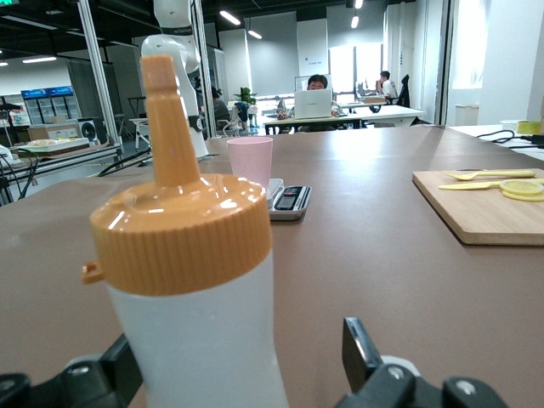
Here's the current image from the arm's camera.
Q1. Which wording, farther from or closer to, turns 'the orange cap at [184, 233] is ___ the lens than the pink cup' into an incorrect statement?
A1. Farther from

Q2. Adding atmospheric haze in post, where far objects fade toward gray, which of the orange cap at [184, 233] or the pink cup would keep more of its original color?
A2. The orange cap

